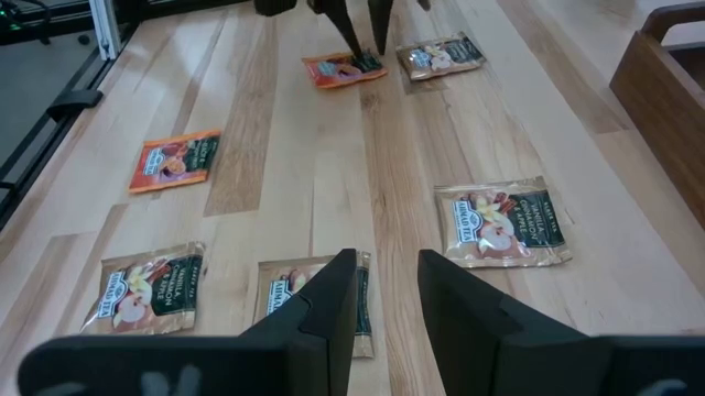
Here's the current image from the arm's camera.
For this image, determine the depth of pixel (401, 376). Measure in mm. Around 191 mm
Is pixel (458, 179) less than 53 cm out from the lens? Yes
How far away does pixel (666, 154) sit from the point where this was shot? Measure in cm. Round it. Around 24 cm
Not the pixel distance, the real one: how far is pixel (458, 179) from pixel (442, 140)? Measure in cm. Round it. Around 4 cm
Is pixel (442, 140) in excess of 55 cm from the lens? No
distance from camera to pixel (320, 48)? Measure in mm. Around 416 mm
